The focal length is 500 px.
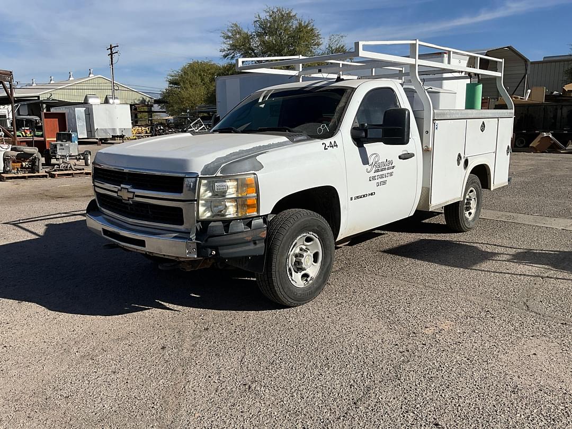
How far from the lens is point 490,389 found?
3.16 meters

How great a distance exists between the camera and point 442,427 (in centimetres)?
279

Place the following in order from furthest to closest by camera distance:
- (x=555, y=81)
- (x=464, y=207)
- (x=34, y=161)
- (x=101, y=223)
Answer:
(x=555, y=81), (x=34, y=161), (x=464, y=207), (x=101, y=223)

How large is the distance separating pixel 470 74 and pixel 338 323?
567 cm

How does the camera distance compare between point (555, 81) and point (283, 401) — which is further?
point (555, 81)

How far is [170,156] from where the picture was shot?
13.3 feet

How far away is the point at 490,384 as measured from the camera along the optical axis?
322 centimetres

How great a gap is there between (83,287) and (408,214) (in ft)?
12.0

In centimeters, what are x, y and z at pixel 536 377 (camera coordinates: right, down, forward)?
(165, 108, 329)

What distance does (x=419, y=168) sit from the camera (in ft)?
18.7

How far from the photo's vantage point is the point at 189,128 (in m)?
19.7

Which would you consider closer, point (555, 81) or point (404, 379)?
point (404, 379)

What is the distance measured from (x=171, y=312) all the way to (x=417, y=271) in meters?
2.65

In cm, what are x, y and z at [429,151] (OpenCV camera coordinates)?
(165, -73, 575)

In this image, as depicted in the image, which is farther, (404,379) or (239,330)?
(239,330)

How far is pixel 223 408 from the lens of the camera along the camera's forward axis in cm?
302

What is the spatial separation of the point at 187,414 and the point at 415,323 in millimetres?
2062

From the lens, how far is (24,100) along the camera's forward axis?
153 feet

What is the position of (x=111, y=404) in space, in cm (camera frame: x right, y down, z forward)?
(-107, 117, 307)

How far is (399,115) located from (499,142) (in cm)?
340

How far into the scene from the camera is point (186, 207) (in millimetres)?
3896

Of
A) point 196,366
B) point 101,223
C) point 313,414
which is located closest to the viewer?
point 313,414

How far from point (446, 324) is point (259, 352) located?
62.6 inches
